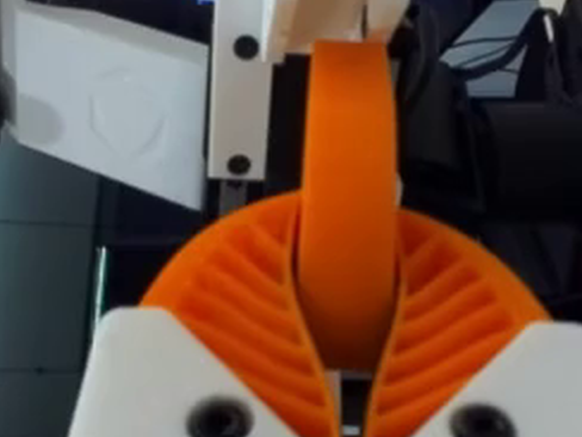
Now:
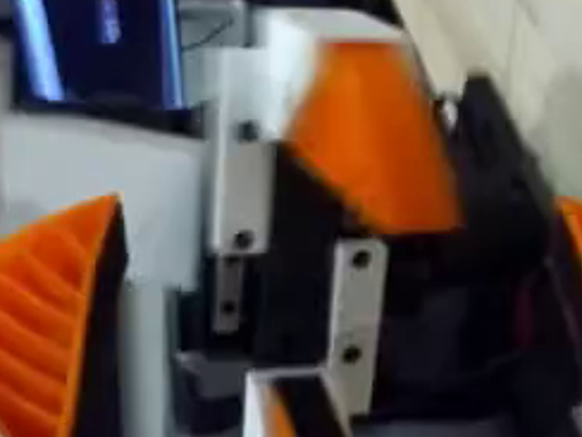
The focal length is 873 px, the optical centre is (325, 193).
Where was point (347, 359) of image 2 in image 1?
hidden
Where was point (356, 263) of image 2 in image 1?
hidden
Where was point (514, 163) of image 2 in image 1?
out of view
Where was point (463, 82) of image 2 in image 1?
out of view
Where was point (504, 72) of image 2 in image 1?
out of view
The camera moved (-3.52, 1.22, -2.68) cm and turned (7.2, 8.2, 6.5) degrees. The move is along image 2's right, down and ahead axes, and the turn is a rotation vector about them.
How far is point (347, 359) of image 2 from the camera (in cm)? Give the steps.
Same point in image 1: hidden, so can't triangulate
Estimated depth ~ 34.2 cm
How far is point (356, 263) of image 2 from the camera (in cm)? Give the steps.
Same point in image 1: hidden, so can't triangulate
Estimated depth ~ 33.2 cm
